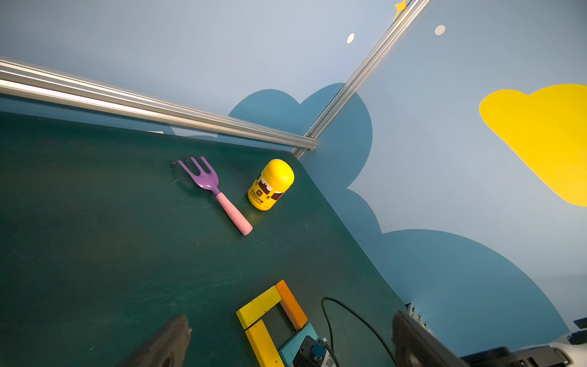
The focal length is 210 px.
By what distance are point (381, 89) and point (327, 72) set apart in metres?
0.20

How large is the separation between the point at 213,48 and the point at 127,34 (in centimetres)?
13.5

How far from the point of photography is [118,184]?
1.080ft

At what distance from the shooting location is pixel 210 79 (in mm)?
436

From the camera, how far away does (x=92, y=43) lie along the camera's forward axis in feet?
0.99

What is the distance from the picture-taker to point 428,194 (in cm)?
63.6

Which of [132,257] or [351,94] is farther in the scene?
[351,94]

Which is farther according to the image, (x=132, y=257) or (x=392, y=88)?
(x=392, y=88)

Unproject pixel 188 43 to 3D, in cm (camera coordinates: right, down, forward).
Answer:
(-18.2, -25.5, 36.7)

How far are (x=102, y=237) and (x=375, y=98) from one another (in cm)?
76.8

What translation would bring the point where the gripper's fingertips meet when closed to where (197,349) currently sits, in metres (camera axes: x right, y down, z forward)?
(-0.122, 0.138, 0.174)

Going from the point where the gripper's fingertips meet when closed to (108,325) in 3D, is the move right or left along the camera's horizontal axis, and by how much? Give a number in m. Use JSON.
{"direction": "left", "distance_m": 0.206}

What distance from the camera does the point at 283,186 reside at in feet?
1.49

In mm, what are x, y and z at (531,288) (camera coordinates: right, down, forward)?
(629, 224, 533)

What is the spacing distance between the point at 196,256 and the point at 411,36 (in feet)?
2.63

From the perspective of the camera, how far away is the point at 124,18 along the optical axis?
0.30m

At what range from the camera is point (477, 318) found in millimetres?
601

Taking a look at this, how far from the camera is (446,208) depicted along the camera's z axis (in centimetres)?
61.5

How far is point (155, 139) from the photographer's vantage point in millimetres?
430

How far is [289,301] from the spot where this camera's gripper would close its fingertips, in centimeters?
32.2

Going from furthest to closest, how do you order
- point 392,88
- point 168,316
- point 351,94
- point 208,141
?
1. point 351,94
2. point 392,88
3. point 208,141
4. point 168,316

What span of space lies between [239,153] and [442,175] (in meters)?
0.60

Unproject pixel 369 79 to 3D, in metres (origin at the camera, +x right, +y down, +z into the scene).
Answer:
(0.268, -0.366, 0.694)

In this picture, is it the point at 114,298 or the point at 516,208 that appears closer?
the point at 114,298

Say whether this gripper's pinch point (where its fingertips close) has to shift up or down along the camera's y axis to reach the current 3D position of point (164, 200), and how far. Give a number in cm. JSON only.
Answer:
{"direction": "up", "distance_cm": 4.2}

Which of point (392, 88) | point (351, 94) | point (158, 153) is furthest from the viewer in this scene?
point (351, 94)

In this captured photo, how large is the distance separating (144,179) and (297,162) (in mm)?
538
